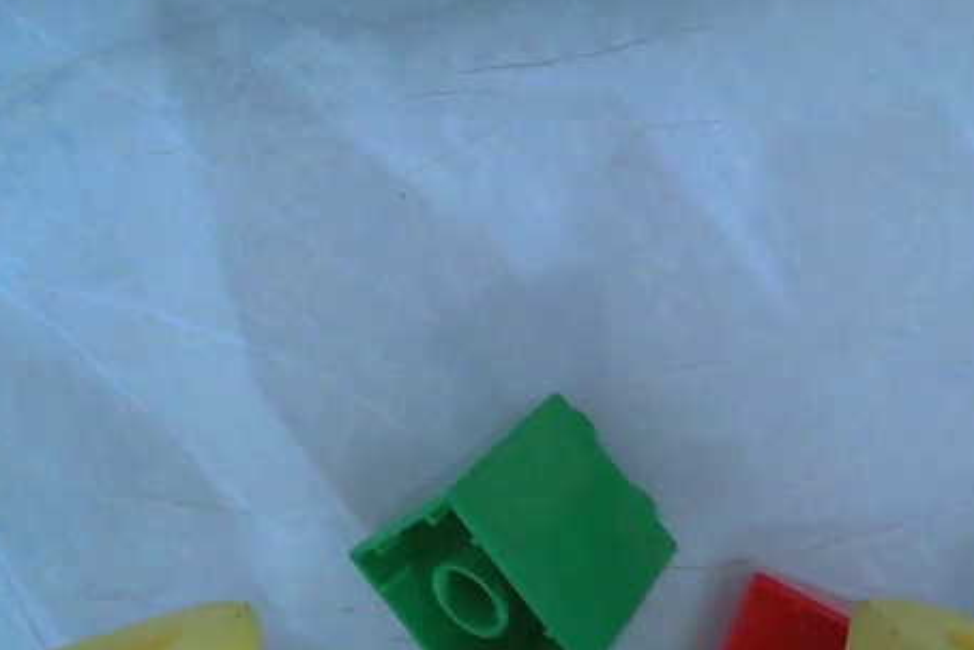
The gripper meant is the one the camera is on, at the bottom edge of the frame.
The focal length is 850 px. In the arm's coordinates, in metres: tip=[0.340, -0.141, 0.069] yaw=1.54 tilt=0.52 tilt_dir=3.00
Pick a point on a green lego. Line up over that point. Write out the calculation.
Green lego: pixel (513, 552)
Where the gripper would land: (544, 602)
Error right in the image ≈ -0.004 m
Error up in the image ≈ 0.007 m
Image right, in the arm's axes = (cos(yaw), sin(yaw)) = (cos(1.54), sin(1.54)) = (0.031, 1.000)
Image up, in the arm's axes = (-sin(yaw), cos(yaw)) = (-1.000, 0.031)
Move = error right · image right + error up · image up = -0.004 · (0.031, 1.000) + 0.007 · (-1.000, 0.031) = (-0.007, -0.004) m
Goal = tip + move = (0.340, -0.141) + (-0.007, -0.004) = (0.333, -0.145) m
Distance to move = √((-0.007)² + (-0.004)²) = 0.008 m
Lined up before the move (within 0.02 m)? 0.008 < 0.02, so yes
